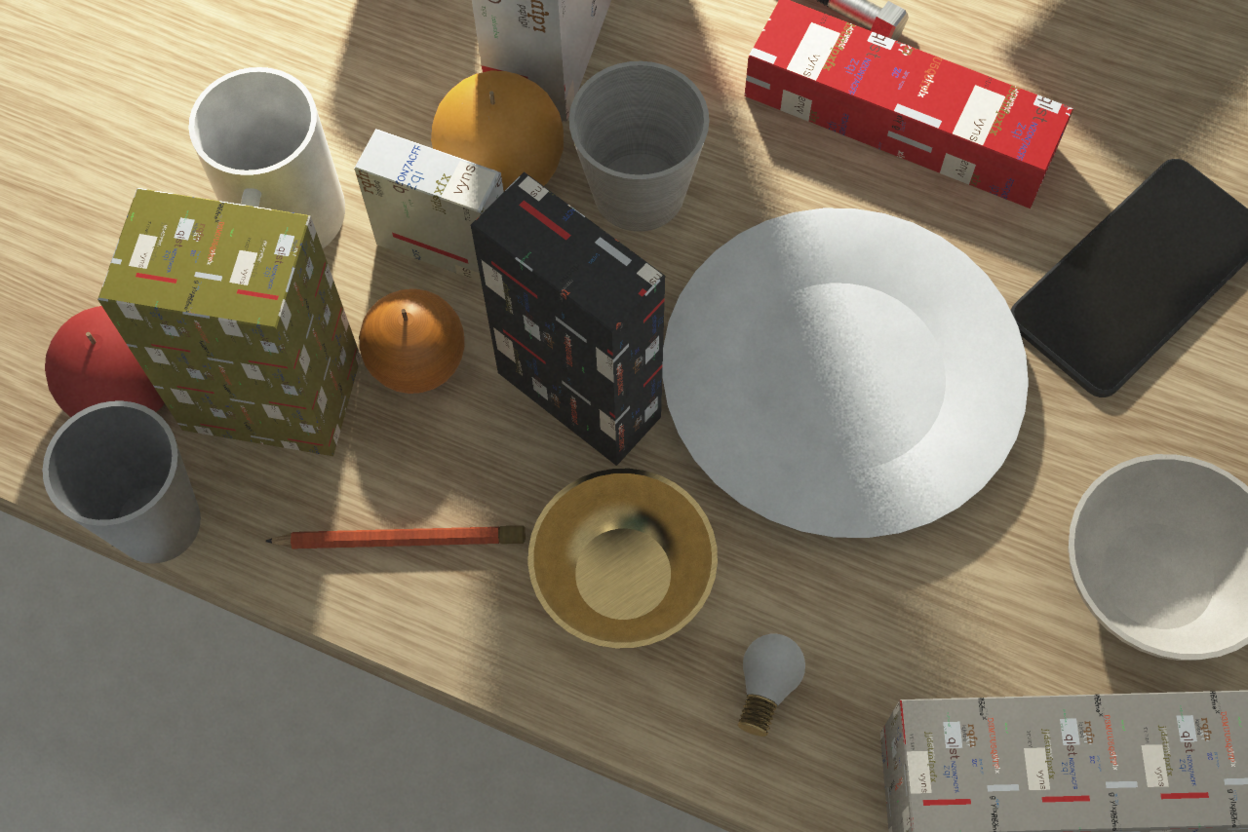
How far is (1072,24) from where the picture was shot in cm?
105.9

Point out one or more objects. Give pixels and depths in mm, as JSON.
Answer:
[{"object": "cup", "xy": [122, 478], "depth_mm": 915}, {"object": "bowl", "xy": [622, 557], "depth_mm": 914}]

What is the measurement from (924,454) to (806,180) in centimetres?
19.3

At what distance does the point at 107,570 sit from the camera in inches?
65.98

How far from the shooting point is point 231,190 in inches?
36.40

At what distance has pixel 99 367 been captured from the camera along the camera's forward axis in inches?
35.38

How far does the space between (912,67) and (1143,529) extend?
306 mm

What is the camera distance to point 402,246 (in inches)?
38.87

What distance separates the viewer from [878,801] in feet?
2.835

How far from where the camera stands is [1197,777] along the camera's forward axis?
0.793 m

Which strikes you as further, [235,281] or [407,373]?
[407,373]

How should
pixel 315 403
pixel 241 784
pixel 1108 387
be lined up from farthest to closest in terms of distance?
pixel 241 784 > pixel 1108 387 > pixel 315 403

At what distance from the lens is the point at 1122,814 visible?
2.581 ft

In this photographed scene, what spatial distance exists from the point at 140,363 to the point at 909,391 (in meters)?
0.426

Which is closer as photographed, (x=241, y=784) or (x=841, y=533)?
(x=841, y=533)

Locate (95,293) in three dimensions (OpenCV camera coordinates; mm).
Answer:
(-315, -73, 988)

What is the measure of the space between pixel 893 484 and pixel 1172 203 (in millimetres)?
256

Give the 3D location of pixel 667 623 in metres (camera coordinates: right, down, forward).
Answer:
(0.023, 0.111, 0.886)
